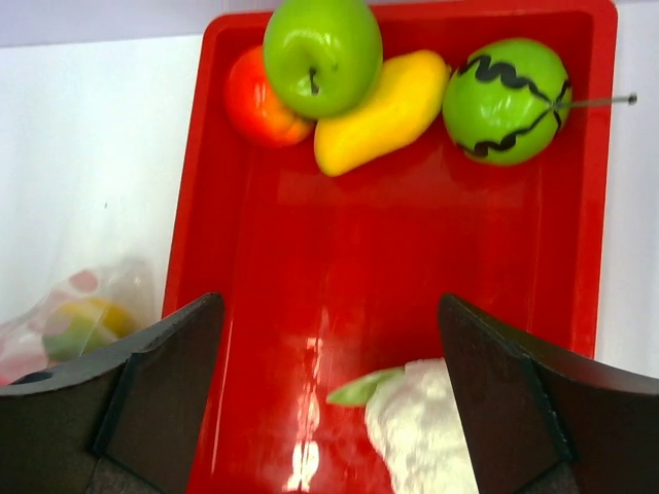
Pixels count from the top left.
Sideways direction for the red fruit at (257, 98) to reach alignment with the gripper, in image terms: right.
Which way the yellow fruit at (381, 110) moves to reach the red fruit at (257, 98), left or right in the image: left.
